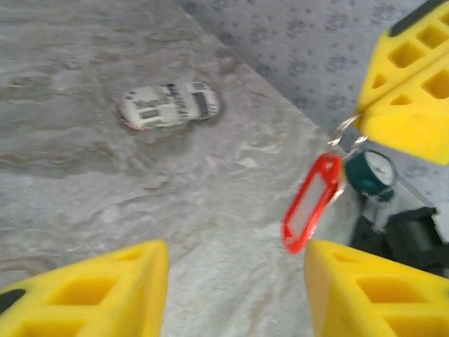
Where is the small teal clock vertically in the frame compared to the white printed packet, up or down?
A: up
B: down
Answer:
B
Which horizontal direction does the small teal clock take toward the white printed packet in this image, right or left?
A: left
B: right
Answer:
A
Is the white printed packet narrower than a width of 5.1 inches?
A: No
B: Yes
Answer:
B
